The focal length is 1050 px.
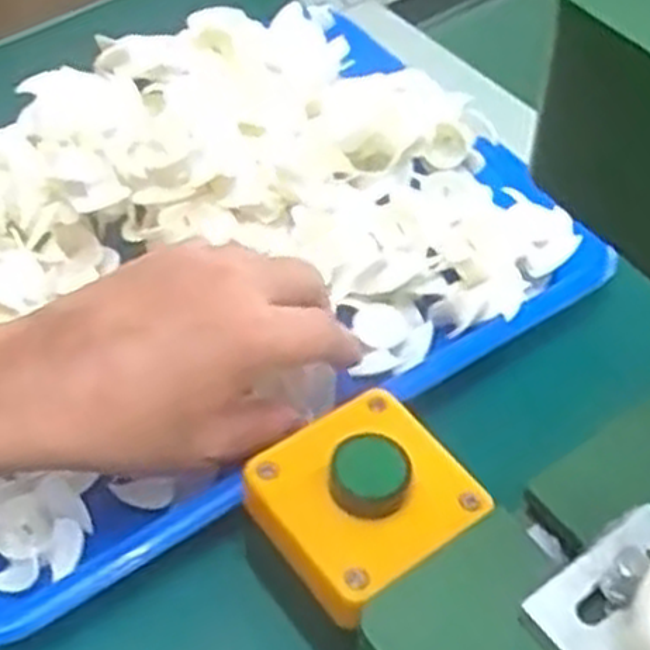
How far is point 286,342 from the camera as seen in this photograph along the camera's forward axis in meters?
0.381

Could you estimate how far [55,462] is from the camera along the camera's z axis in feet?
1.159

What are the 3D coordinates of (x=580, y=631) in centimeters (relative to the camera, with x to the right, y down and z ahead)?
(7.9, 9.5, 33.4)

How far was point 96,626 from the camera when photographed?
40.8cm

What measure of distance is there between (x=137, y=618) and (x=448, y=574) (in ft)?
0.423

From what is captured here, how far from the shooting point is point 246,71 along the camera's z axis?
21.15 inches

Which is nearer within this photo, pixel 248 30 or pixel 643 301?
pixel 643 301

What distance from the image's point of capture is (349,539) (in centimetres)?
36.6

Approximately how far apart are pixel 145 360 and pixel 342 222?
163mm

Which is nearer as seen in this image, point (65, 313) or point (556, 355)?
point (65, 313)

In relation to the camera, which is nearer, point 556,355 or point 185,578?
point 185,578

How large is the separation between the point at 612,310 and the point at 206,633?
0.232 m

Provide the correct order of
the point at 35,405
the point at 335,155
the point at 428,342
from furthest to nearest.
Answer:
the point at 335,155, the point at 428,342, the point at 35,405

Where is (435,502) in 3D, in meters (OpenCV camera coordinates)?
(0.039, 0.063, 0.377)

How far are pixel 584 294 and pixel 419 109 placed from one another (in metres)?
0.125

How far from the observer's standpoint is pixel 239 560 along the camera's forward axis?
0.417m

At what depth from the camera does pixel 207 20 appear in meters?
0.539

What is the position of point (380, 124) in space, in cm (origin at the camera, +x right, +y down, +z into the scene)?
(2.8, -10.0, 52.0)

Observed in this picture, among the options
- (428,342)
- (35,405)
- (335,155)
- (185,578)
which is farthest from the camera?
(335,155)

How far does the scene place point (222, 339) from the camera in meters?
0.370

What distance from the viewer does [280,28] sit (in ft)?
1.877

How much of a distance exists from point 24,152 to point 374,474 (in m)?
0.224

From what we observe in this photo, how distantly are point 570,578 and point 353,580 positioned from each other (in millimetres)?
70
